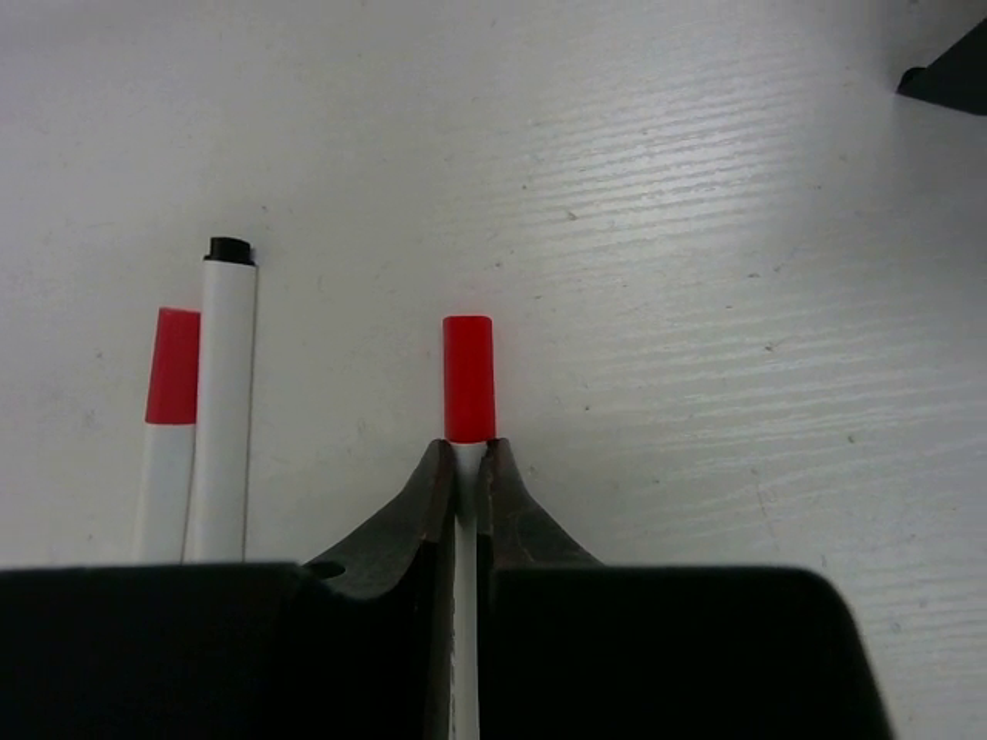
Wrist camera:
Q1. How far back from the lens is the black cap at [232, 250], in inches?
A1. Looks like 6 in.

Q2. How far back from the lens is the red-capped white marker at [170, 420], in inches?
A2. Looks like 6 in.

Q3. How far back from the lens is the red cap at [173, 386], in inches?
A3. Looks like 6 in.

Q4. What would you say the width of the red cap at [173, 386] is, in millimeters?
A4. Probably around 12 mm.

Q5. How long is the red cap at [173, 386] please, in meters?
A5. Around 0.03 m, longest side.

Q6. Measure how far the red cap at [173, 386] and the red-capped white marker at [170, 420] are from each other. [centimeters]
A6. My estimate is 1 cm.

